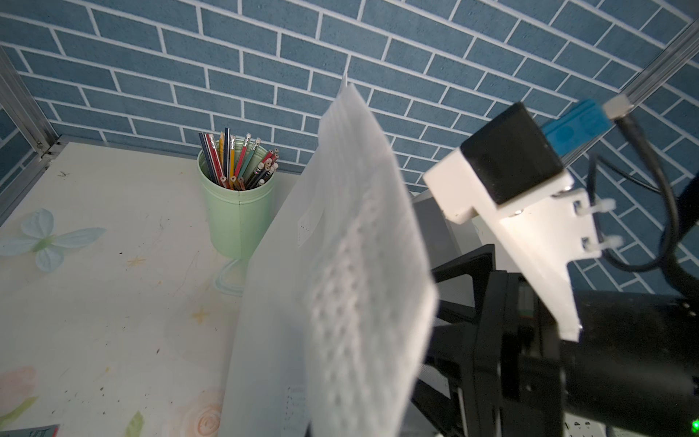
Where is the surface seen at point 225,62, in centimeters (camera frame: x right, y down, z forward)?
(-20.5, -28.6, 43.3)

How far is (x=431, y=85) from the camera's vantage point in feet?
1.658

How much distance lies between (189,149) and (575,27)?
0.804m

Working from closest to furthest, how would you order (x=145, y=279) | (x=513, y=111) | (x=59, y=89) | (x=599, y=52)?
(x=513, y=111)
(x=145, y=279)
(x=59, y=89)
(x=599, y=52)

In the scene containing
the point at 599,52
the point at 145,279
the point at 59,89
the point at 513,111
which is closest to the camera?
the point at 513,111

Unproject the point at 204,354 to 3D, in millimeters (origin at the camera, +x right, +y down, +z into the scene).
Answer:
(-190, 157, 341)

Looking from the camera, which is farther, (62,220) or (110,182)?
(110,182)

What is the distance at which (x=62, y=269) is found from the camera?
352mm

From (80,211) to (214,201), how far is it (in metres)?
0.264

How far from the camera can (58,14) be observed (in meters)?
0.365

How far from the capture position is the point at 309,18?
15.77 inches

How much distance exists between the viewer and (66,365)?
0.969 feet

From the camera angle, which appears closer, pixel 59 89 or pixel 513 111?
pixel 513 111

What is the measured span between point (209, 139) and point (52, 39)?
12.78 inches

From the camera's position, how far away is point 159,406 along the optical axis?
298 millimetres

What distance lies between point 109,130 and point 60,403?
469 millimetres

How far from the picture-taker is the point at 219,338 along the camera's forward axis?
0.357 meters

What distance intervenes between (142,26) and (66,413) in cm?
50.8

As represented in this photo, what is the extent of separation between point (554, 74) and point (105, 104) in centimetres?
90.5

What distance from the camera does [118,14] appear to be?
373 millimetres

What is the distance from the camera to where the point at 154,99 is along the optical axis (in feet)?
1.534

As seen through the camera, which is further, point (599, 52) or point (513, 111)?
point (599, 52)

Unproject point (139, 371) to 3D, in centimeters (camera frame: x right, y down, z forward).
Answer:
(-25.7, 16.4, 31.1)
